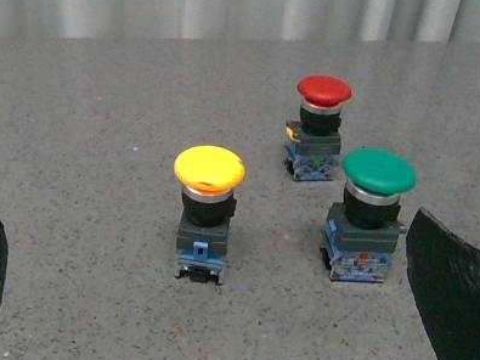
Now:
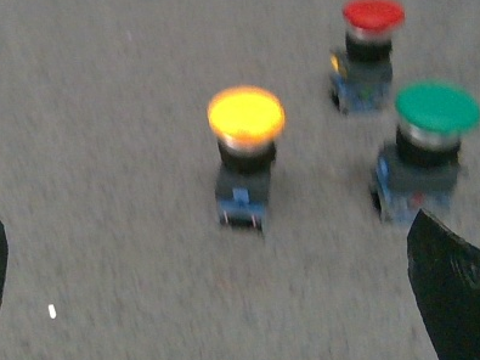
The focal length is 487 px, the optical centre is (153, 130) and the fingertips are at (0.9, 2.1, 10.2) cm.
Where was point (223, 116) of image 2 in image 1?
[188, 168]
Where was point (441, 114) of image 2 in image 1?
[383, 177]
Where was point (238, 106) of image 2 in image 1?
[202, 159]
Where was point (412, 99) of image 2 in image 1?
[358, 161]
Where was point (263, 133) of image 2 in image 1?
[224, 185]
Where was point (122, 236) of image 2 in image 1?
[82, 283]
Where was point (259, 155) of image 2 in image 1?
[220, 202]
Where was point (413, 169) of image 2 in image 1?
[359, 230]
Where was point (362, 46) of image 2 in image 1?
[315, 117]
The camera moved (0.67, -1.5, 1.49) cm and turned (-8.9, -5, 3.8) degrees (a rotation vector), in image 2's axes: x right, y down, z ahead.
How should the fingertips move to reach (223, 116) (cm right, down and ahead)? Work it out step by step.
Match in image 1: (188, 168)
Lens distortion: small
With the camera's turn undone = (188, 168) rotated by (8.9, 5, -3.8) degrees = (231, 88)
Shift in y = 88 - 116 = -28 px
Pixels from centre = 88 - 130 = -42 px
Depth = (focal length * move down - pixels from centre * move ahead) / shift = (487 * (-1.5) - (-42) * 1.49) / (-28) = (-730.5 - (-62.58)) / (-28) = -667.92 / (-28) = 23.9 cm
Right of the camera = (x - centre x) * depth / focal length = (223 - 153) * 23.9 / 487 = 3.4 cm
Down from the camera = (y - centre y) * depth / focal length = (116 - 130) * 23.9 / 487 = -0.7 cm
Offset = (right, down, depth) - fingertips = (3.4, -0.7, 23.9) - (0.9, 2.1, 10.2) = (2.5, -2.8, 13.7) cm
Would the fingertips close on that exact spot? no
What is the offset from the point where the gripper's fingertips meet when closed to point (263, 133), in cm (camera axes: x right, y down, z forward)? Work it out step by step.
Match in image 1: (224, 185)
Lens distortion: small
With the camera's turn undone = (224, 185) rotated by (8.9, 5, -3.8) degrees = (269, 103)
Shift in y = 103 - 133 = -30 px
Pixels from centre = 103 - 130 = -27 px
Depth = (focal length * move down - pixels from centre * move ahead) / shift = (487 * (-1.5) - (-27) * 1.49) / (-30) = (-730.5 - (-40.23)) / (-30) = -690.27 / (-30) = 23.0 cm
Right of the camera = (x - centre x) * depth / focal length = (263 - 153) * 23.0 / 487 = 5.2 cm
Down from the camera = (y - centre y) * depth / focal length = (133 - 130) * 23.0 / 487 = 0.1 cm
Offset = (right, down, depth) - fingertips = (5.2, 0.1, 23.0) - (0.9, 2.1, 10.2) = (4.3, -2.0, 12.8) cm
Would the fingertips close on that exact spot? no
